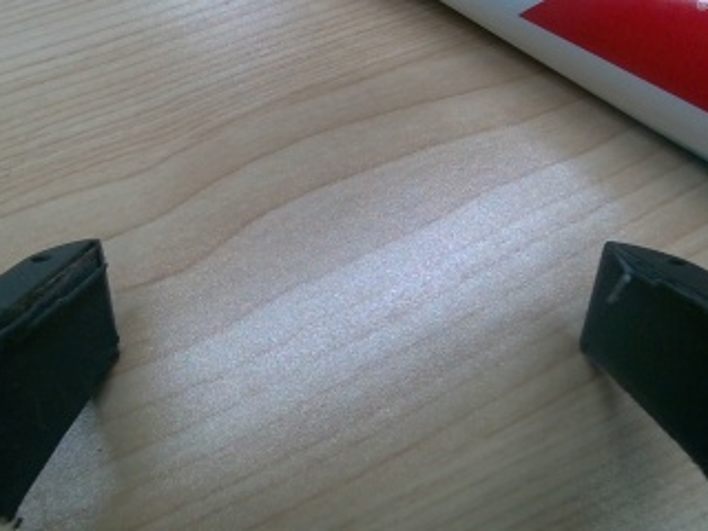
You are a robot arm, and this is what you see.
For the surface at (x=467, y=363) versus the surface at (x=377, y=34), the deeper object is the surface at (x=377, y=34).
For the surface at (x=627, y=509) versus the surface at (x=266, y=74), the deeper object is the surface at (x=266, y=74).
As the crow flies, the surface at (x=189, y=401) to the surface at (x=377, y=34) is 106 mm.
